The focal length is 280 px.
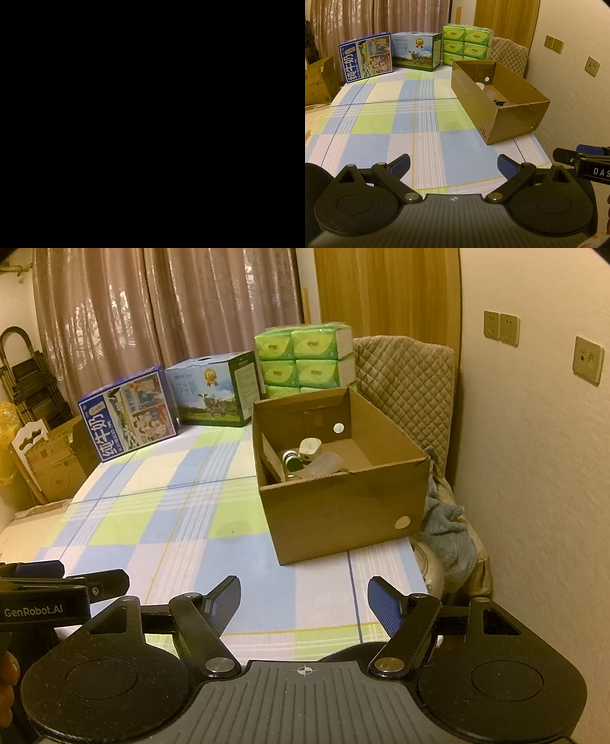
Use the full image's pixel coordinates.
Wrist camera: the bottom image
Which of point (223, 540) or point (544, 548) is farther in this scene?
point (544, 548)

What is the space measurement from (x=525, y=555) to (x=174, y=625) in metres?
0.912

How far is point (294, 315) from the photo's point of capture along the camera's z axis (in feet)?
4.763

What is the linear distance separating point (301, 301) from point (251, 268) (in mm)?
364

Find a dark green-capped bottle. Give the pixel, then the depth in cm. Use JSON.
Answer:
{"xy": [292, 461], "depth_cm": 56.8}

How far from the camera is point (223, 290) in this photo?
1317mm

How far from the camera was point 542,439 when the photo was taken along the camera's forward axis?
1.811 ft

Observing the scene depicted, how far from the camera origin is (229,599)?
4.27 inches

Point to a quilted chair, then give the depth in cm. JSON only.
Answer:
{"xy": [405, 380], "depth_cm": 85.6}

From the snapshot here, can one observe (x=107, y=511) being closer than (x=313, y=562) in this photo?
No

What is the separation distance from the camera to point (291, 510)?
338 mm

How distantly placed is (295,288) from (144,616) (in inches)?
68.65

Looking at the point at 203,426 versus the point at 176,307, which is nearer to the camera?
the point at 203,426

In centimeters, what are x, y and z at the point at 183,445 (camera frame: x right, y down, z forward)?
(-34.7, -14.9, 77.0)

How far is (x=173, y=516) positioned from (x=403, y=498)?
1.357ft

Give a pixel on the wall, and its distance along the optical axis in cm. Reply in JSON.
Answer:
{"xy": [537, 475], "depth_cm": 59.2}

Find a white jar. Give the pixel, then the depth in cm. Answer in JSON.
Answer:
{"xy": [310, 448], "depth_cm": 57.6}

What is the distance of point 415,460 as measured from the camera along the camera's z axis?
328 millimetres

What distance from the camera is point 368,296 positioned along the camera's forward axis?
74.0cm

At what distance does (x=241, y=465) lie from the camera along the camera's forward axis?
63.4 cm

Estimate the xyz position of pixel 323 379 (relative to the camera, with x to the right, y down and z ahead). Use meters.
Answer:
(0.049, -0.304, 0.705)
